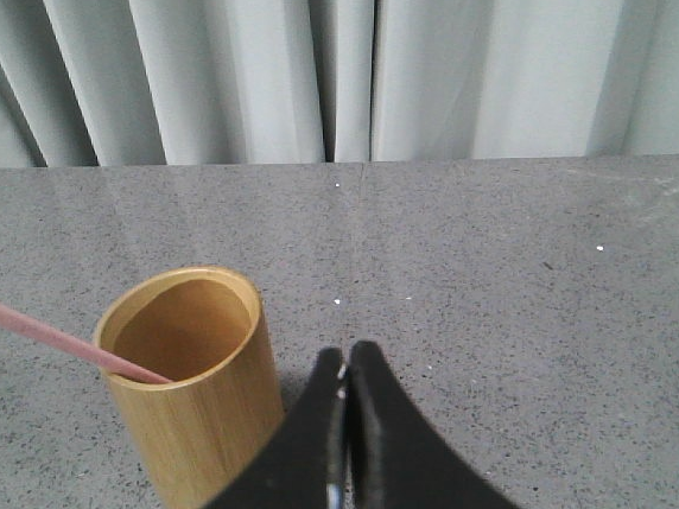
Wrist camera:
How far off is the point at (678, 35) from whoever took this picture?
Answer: It's about 584mm away.
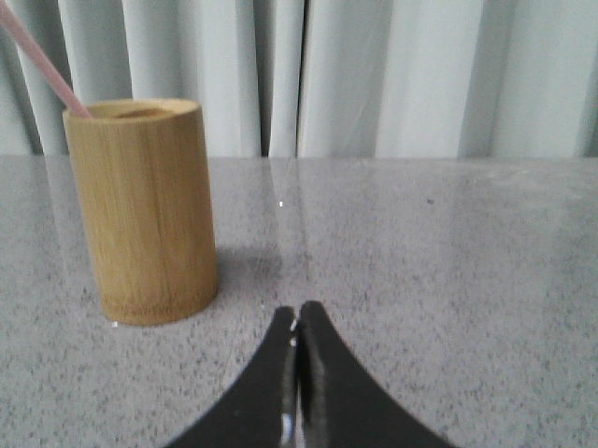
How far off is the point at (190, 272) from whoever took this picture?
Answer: It's about 290mm away.
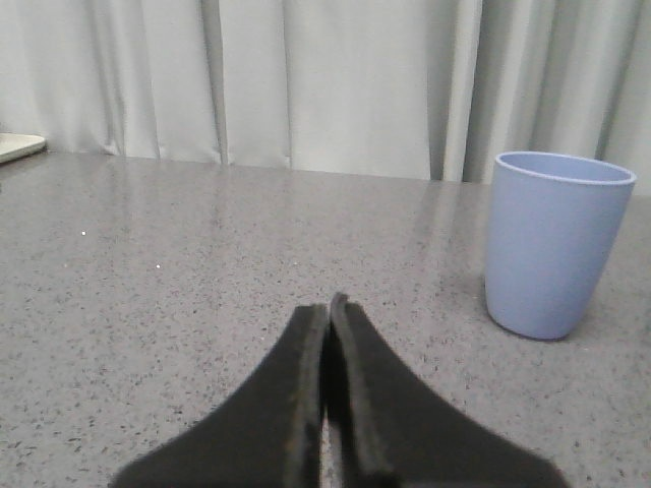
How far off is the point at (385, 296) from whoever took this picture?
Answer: It's about 357mm away.
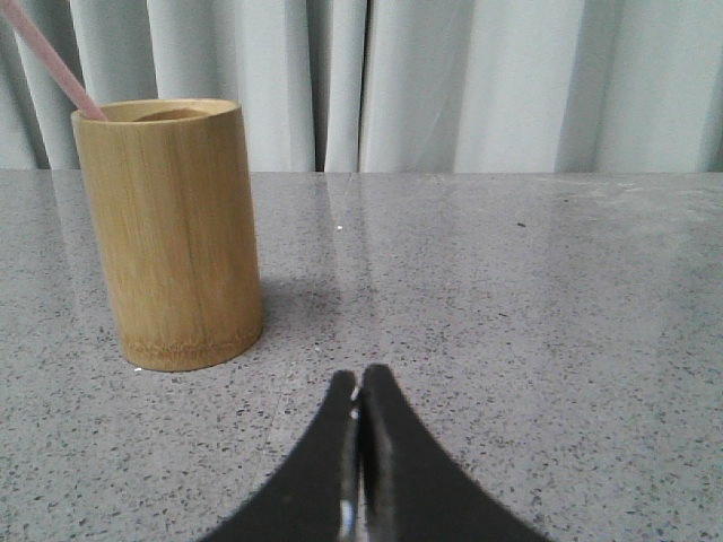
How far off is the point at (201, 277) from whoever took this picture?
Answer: It's about 272mm away.
